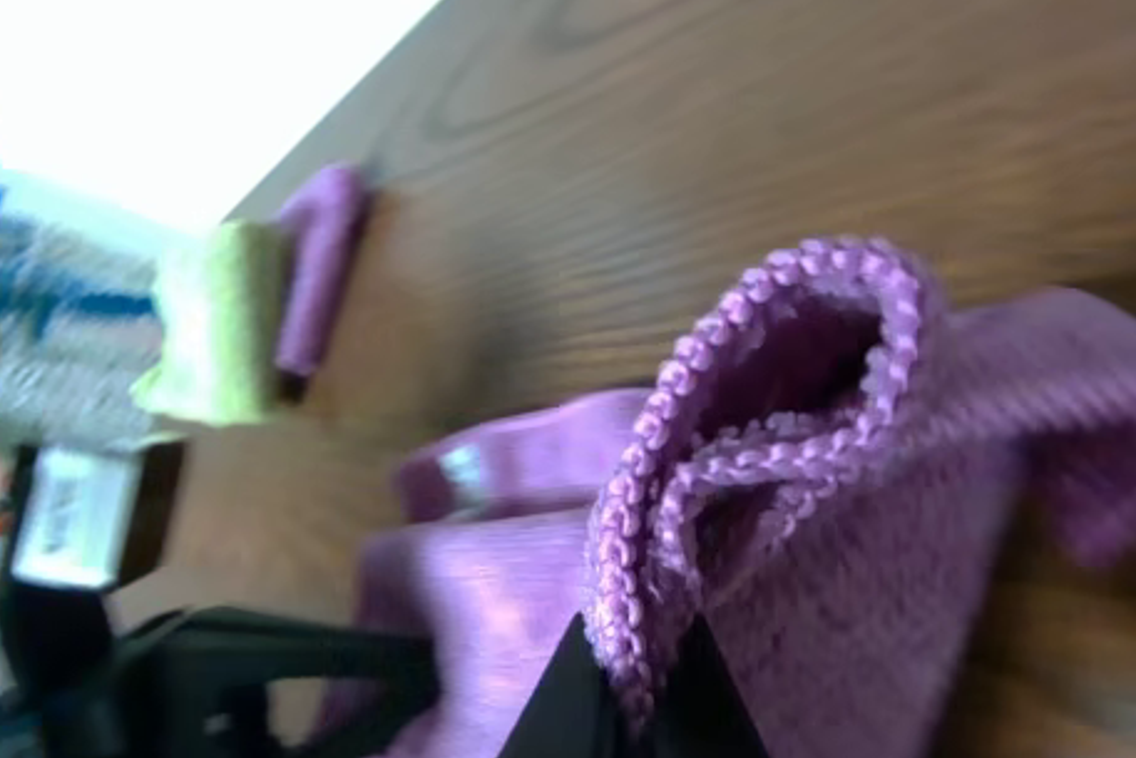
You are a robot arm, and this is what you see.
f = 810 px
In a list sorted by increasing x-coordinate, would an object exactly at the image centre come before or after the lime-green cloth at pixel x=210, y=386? after
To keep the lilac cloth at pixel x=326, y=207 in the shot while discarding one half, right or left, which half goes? right
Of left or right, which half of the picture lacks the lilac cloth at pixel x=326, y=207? right
